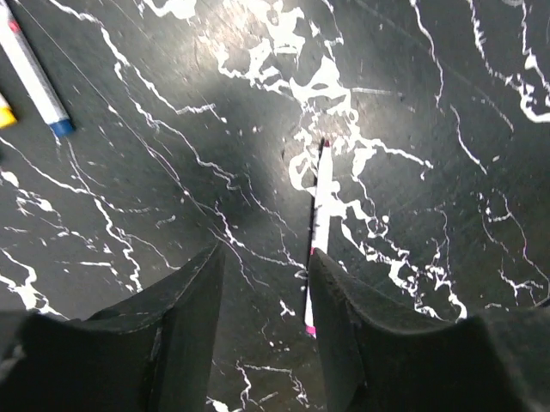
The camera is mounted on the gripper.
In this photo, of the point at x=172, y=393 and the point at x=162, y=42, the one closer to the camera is the point at x=172, y=393.
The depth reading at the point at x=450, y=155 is 20.9 cm.
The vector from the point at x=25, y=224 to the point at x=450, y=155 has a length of 25.9 cm.
